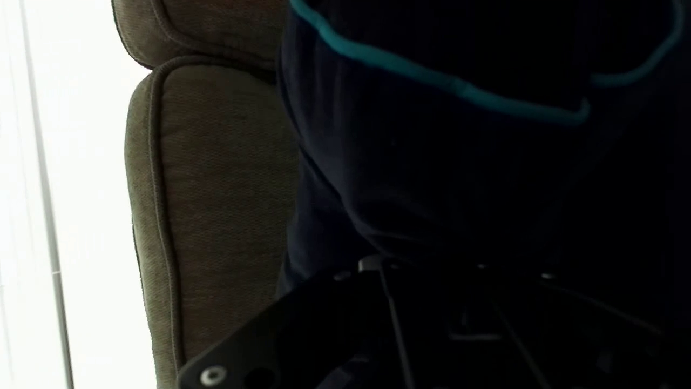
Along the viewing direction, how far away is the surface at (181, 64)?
0.346 m, roughly.
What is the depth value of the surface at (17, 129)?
It's 0.481 m away.
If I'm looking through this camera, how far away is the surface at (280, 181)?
Estimated at 0.368 m.
